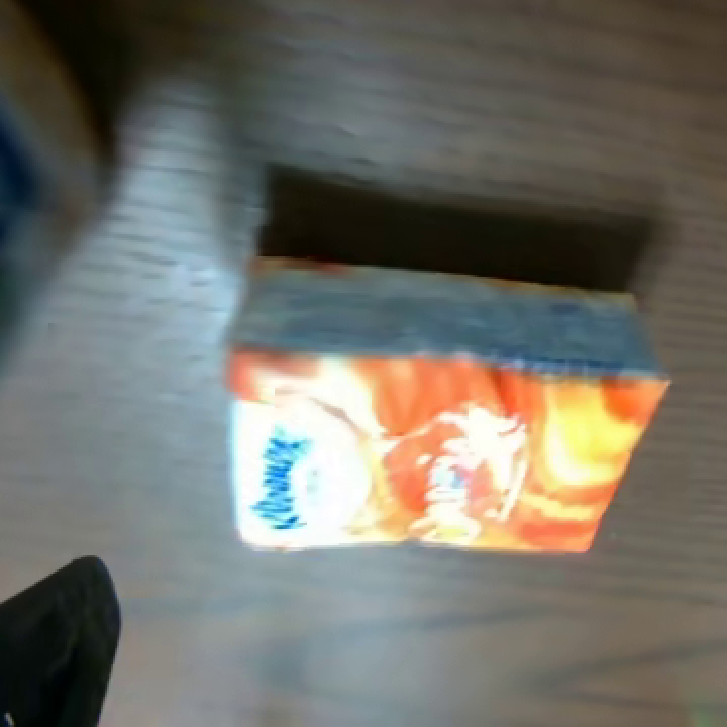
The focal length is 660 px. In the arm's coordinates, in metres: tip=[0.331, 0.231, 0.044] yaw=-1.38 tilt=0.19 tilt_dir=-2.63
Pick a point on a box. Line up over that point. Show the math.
Box: pixel (447, 435)
Spot straight below the gripper: (422, 480)
Gap right in the image ≈ 0.004 m
Gap up in the image ≈ 0.009 m
Image right, in the arm's axes = (cos(yaw), sin(yaw)) = (cos(-1.38), sin(-1.38)) = (0.190, -0.982)
Image up, in the arm's axes = (-sin(yaw), cos(yaw)) = (0.982, 0.190)
Move = gap right * image right + gap up * image up = 0.004 * (0.190, -0.982) + 0.009 * (0.982, 0.190) = (0.010, -0.002) m
Goal = tip + move = (0.331, 0.231) + (0.010, -0.002) = (0.341, 0.229) m
Distance to move = sqrt(0.010^2 + (-0.002)^2) = 0.010 m
Lined up already (within 0.02 m)? 0.010 < 0.02, so yes
